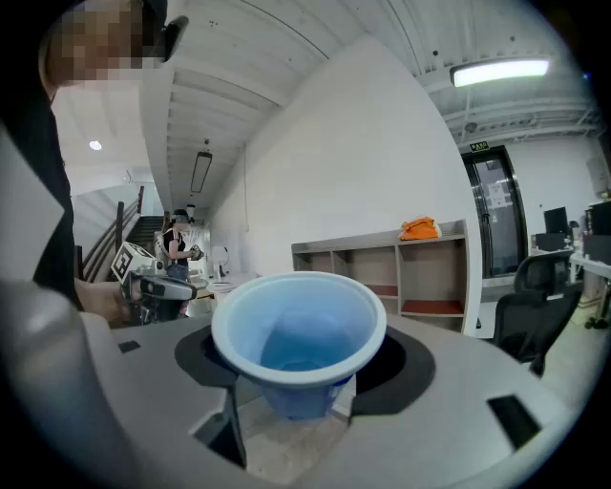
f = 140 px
Do you think pixel 188,209 or pixel 265,307 is closer to the camera?
pixel 265,307
Camera distance of pixel 322,277 in millimetres?
approximately 99 mm
what is distance of pixel 426,276 to the camera
(Unit: millimetres)
approximately 514 mm
For this image, determine the depth of pixel 285,320. (Unit: millimetres)
approximately 100 mm
Need depth of pixel 332,254 from the camera. (Unit: millimetres)
approximately 719 mm
Can you tell how far pixel 360,314 is from the camera in millimetres?
approximately 86 mm
How far is pixel 285,320 away from pixel 426,276 in millimetres?
approximately 696 mm
Any idea how far pixel 332,254 is from pixel 360,314 in millimetres?
approximately 643 mm
